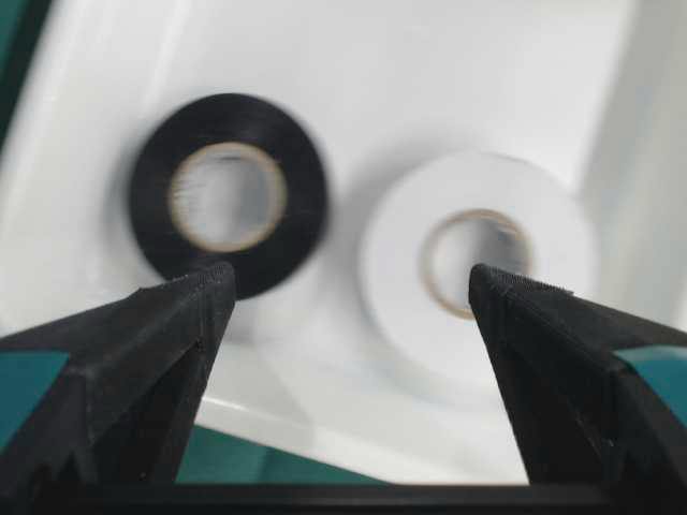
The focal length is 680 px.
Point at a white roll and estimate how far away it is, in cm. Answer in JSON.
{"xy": [470, 208], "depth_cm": 22.5}
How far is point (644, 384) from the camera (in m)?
0.089
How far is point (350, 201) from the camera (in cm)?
24.4
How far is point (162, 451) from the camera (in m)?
0.127
